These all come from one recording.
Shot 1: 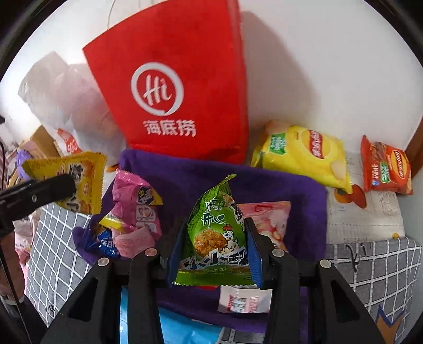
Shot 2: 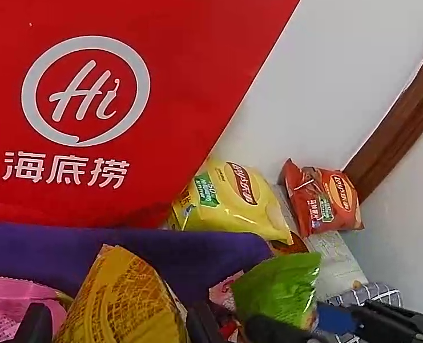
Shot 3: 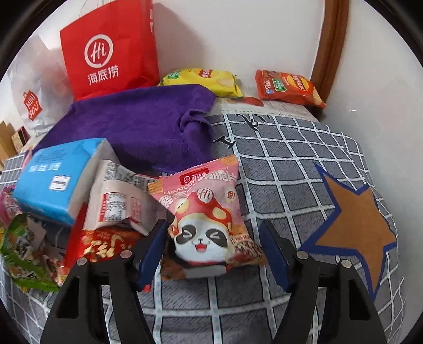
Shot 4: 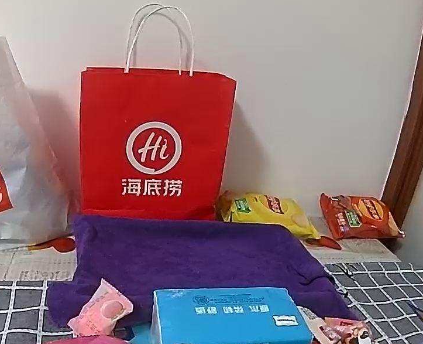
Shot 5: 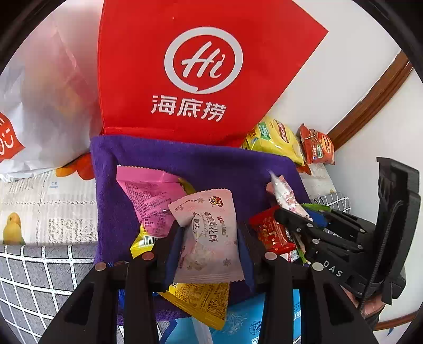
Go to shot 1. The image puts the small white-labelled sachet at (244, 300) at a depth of 13.5 cm.
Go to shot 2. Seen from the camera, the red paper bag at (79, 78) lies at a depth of 20.1 cm.
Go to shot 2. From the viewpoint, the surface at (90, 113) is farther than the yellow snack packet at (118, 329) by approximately 13.2 cm.
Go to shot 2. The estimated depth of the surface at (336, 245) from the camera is 56.3 cm.
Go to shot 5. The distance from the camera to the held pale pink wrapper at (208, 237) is 10.0 cm.
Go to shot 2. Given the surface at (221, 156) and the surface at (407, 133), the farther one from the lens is the surface at (407, 133).
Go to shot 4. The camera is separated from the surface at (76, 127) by 60.4 cm.
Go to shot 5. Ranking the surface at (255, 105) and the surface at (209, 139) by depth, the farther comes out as the surface at (209, 139).
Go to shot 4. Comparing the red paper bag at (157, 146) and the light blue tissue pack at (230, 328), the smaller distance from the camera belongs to the light blue tissue pack.
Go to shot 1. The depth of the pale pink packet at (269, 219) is 17.3 cm.
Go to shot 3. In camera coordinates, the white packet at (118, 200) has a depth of 10.4 cm.
